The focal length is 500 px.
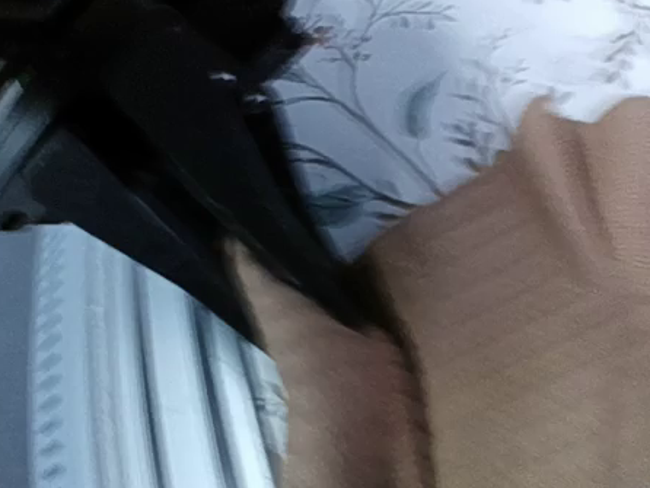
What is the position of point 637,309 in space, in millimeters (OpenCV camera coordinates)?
(64, 12, 87)

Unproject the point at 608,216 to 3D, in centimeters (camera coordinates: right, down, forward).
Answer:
(6.2, -0.7, 9.6)

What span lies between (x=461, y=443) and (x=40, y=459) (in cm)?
18.6

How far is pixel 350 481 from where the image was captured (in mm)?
90

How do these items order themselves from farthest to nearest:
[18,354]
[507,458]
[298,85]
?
[18,354]
[298,85]
[507,458]

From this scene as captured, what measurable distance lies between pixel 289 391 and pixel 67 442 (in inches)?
5.31

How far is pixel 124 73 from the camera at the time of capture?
0.302ft

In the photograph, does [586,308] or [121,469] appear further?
[121,469]

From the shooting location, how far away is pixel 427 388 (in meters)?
0.105

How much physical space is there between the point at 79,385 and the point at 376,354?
14.5cm

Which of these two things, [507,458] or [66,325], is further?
[66,325]

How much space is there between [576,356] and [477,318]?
2.4 cm

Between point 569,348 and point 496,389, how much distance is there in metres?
0.018

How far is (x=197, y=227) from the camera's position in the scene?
0.109m

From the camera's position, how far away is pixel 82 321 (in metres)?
0.207

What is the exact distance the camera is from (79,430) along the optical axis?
0.175 meters

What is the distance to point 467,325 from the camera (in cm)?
10.7

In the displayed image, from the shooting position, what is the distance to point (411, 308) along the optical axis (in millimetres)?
116

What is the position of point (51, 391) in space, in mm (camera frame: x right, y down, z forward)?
(-126, 66, 198)

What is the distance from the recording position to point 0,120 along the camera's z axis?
0.099 metres

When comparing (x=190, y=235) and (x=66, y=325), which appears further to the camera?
(x=66, y=325)

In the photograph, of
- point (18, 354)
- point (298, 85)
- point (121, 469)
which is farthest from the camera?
point (18, 354)

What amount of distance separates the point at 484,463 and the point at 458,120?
10.1cm
